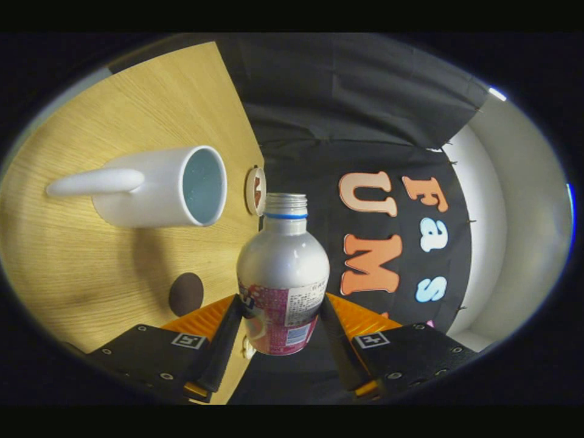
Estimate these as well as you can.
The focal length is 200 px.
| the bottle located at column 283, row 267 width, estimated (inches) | 2.3 |
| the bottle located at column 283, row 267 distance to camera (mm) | 105 |
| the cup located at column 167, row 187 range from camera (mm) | 86 |
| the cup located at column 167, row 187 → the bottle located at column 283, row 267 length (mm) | 79 |
